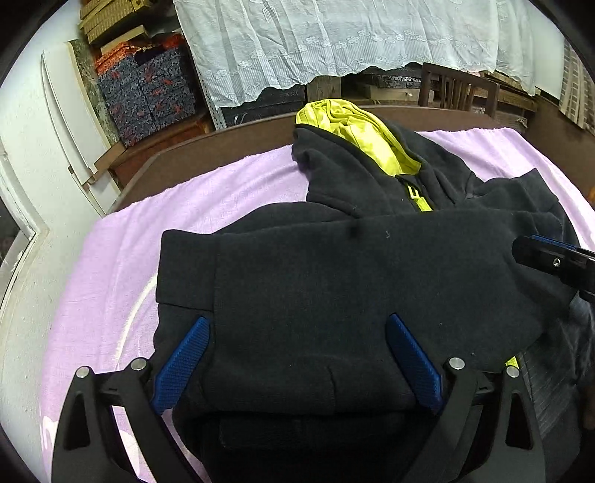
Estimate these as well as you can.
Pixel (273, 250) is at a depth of 13cm.
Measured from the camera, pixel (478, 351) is 9cm away.
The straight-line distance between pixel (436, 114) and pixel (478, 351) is 46cm.
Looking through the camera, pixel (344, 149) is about 21cm away.
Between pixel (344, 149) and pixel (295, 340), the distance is 19cm.
